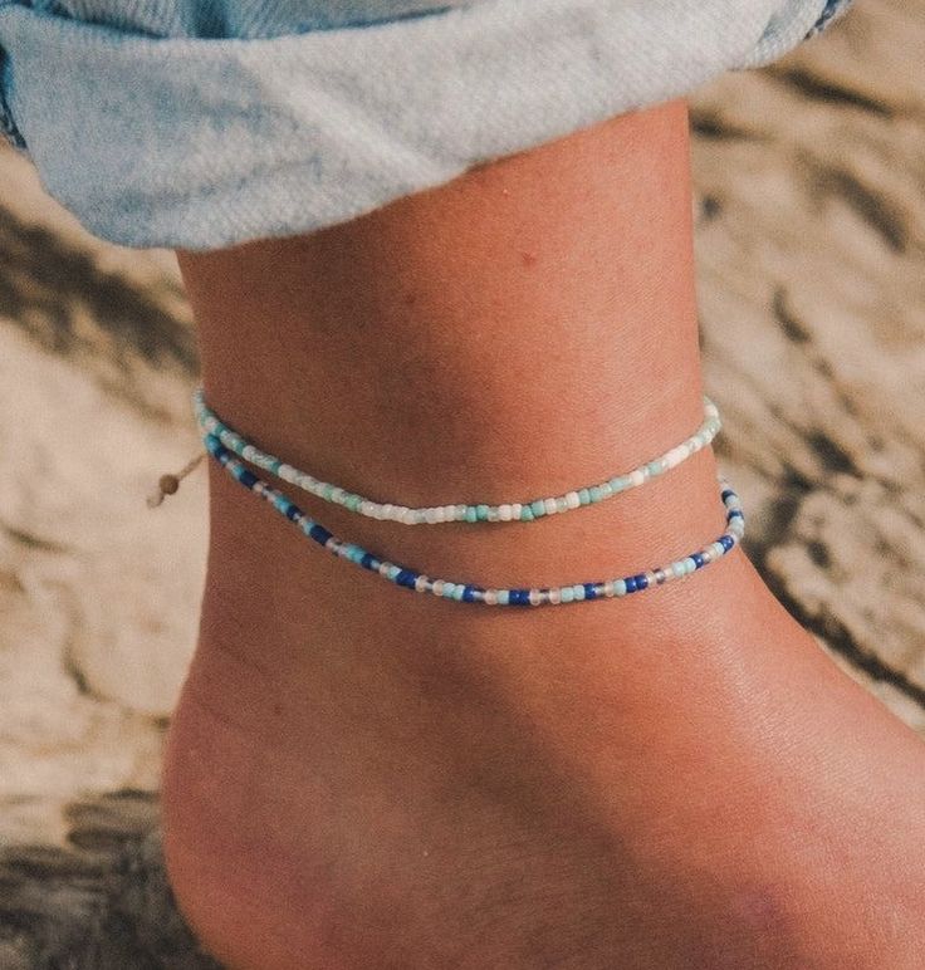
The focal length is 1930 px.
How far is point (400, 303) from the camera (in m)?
0.257
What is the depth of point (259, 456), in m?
0.288
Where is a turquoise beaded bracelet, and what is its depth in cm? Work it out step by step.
Location: (483, 592)
Edges: (207, 449), (724, 554)
Apparent size = √((724 − 207)² + (554 − 449)²) = 528 px
Physical size ≈ 7.8 cm
Depth = focal length × physical size / apparent size = 1930 × 7.8 / 528 = 28.5 cm
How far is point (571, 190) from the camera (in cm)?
25.2
